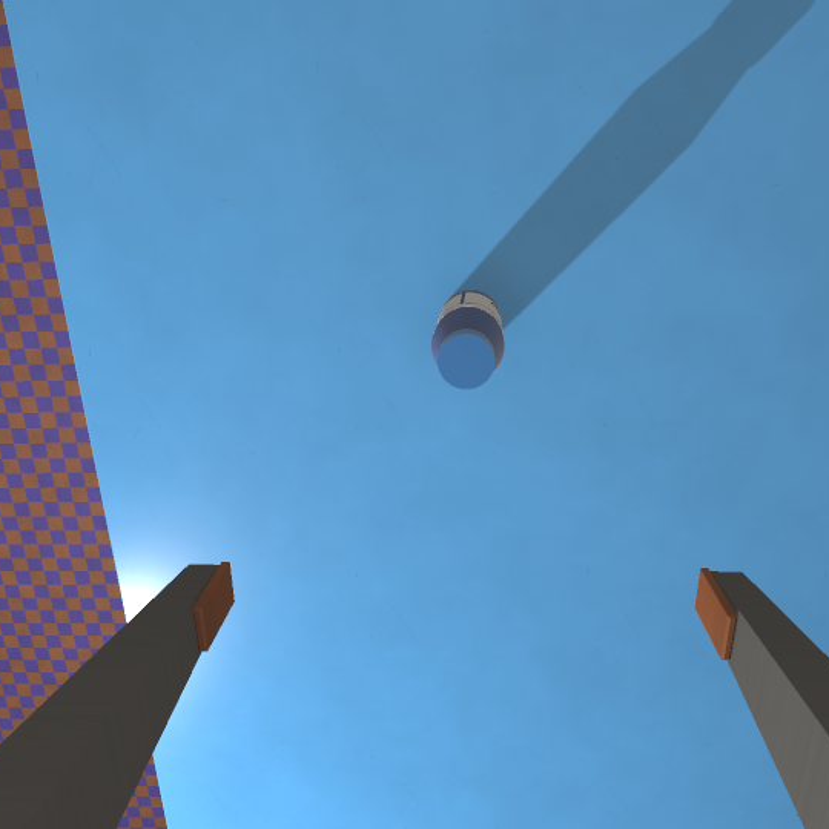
The separation between the fingertips and pixel x=786, y=542 measures 439 millimeters.
Depth aside, aligning with the bottle needs a move of 1 millimeter right and 9 millimeters up.
To line the gripper up with pixel x=99, y=128, it should move 240 millimeters left and 117 millimeters up.
For the fingers to line up with pixel x=289, y=554, the hand should shift 138 millimeters left.
